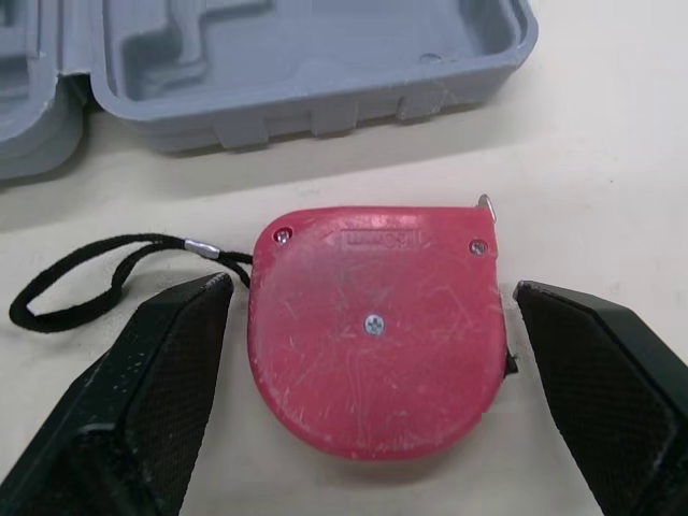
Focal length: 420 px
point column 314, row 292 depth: 9 cm
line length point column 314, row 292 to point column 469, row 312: 3 cm
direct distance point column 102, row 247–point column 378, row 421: 8 cm
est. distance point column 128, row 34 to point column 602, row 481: 15 cm
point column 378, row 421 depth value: 8 cm
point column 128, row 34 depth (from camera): 11 cm
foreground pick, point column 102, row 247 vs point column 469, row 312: Point column 469, row 312
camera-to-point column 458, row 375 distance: 8 cm
